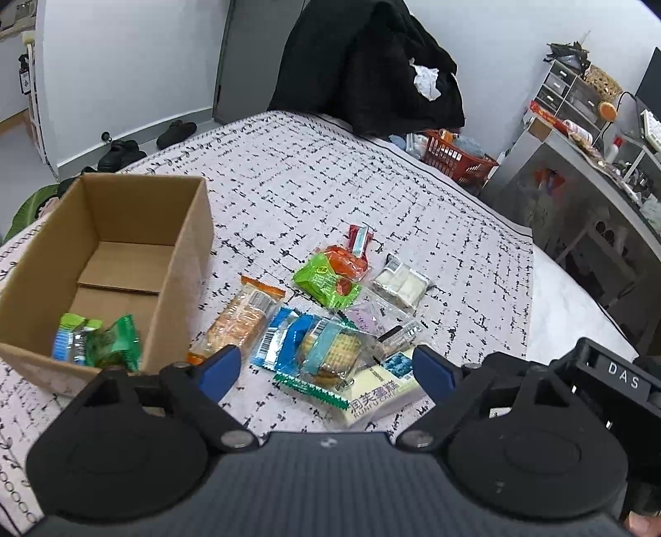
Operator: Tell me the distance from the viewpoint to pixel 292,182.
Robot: 0.431 meters
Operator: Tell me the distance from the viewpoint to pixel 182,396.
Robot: 0.074 meters
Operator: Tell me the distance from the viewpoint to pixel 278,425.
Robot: 0.219 meters
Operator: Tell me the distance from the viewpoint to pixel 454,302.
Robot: 0.349 meters
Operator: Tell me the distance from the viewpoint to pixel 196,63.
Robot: 1.102 meters
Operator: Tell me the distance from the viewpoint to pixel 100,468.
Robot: 0.039 meters
